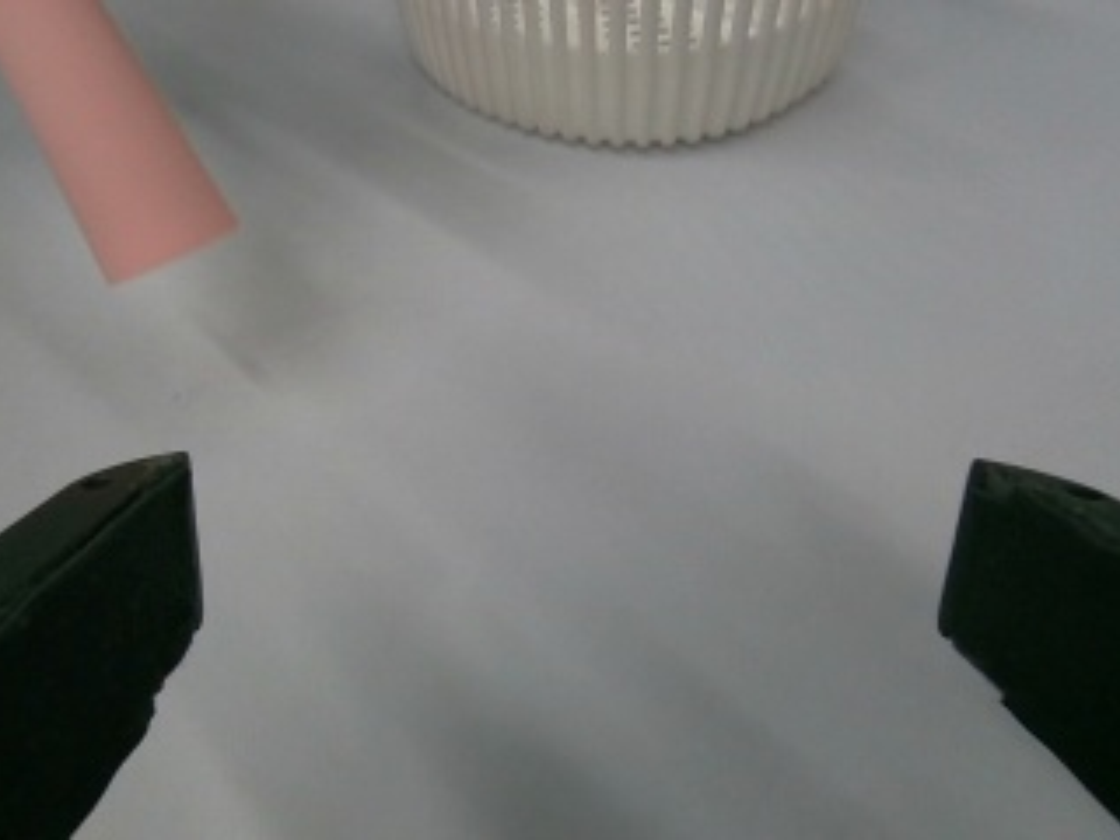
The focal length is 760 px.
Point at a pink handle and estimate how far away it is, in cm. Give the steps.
Pixel: (141, 190)
Edge pixels: (44, 145), (153, 90)
Size in the image = sqrt((153 - 44)**2 + (145 - 90)**2) = 122 px
True size ~ 2.5 cm
Depth = focal length * true size / size in the image = 760 * 2.5 / 122 = 15.6 cm
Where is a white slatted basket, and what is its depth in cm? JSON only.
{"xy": [600, 71], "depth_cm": 20.2}
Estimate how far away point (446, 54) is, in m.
0.23
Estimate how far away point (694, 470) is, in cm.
15.7
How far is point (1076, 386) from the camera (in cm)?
15.9
